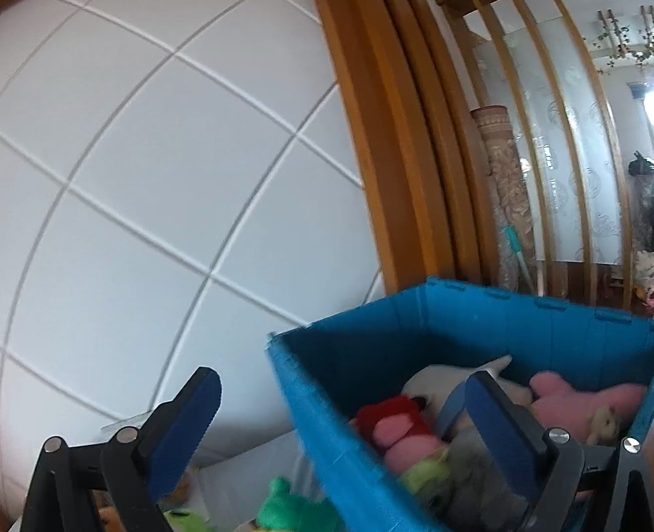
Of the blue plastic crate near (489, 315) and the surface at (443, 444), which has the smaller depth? The surface at (443, 444).
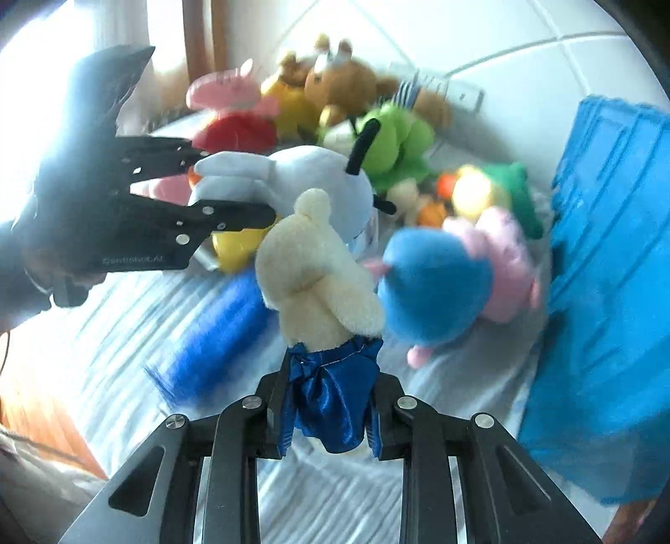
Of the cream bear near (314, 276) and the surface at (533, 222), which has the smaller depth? The cream bear near (314, 276).
